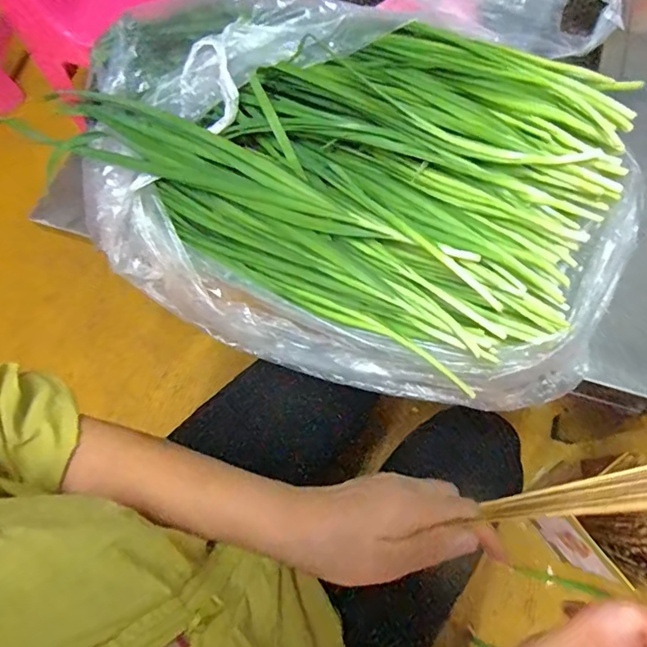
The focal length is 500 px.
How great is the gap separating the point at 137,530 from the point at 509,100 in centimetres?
42.9

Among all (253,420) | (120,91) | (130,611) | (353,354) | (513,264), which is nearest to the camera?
(130,611)

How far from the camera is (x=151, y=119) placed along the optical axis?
479 millimetres

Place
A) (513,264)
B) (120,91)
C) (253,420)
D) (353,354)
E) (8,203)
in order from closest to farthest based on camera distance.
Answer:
1. (513,264)
2. (353,354)
3. (120,91)
4. (253,420)
5. (8,203)

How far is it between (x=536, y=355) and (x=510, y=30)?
1.404 feet

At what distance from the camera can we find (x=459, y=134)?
424 millimetres

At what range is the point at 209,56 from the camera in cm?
46.2

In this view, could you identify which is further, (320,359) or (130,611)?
(320,359)

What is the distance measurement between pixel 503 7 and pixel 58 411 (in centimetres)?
60.0

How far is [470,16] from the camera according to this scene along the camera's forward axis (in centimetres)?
56.2

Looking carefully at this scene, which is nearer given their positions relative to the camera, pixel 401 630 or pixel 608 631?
pixel 608 631

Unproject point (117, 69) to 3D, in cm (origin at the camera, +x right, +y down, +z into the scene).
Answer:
(-20.2, -25.4, 49.5)

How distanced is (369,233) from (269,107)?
15.2 centimetres

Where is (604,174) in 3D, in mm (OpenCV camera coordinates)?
(234, -125, 382)

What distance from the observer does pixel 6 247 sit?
1.308 m

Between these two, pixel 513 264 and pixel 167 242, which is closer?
pixel 513 264

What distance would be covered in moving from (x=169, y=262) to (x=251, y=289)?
0.084m

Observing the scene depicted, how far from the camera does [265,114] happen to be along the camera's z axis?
446 millimetres

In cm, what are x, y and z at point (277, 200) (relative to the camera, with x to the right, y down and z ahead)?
(-4.0, -11.1, 43.8)

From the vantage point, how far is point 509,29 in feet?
1.830

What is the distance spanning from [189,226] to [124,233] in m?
0.067

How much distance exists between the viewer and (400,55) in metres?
0.446

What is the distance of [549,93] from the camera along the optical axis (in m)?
0.403
